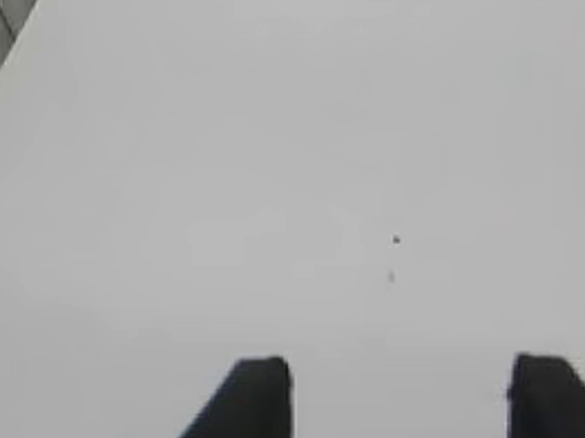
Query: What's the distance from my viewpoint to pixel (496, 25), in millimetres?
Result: Seen from the camera, pixel (496, 25) lies at a depth of 554 millimetres.
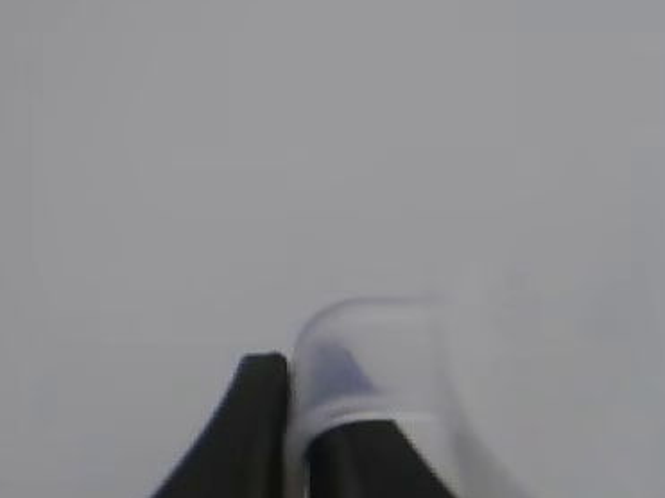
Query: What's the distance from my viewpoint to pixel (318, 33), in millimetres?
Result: Seen from the camera, pixel (318, 33) lies at a depth of 332 millimetres.
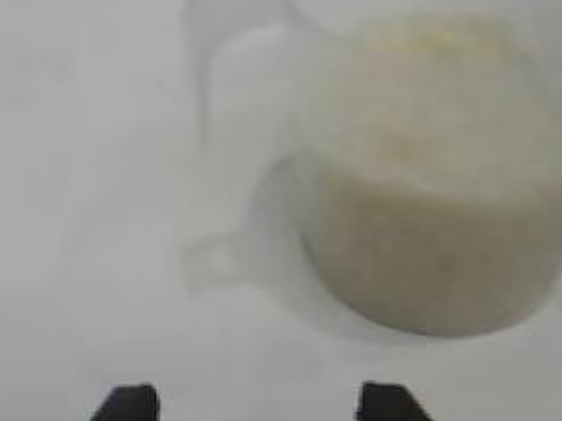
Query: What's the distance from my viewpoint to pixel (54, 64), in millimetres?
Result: Seen from the camera, pixel (54, 64) lies at a depth of 284 millimetres.
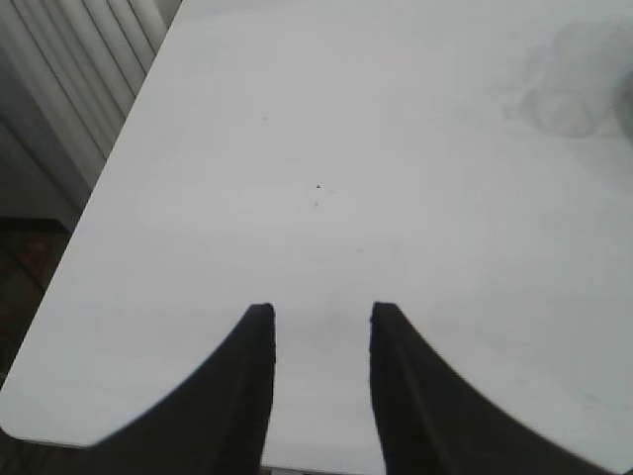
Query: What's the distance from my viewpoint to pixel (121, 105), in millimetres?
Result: Seen from the camera, pixel (121, 105) lies at a depth of 710 millimetres.
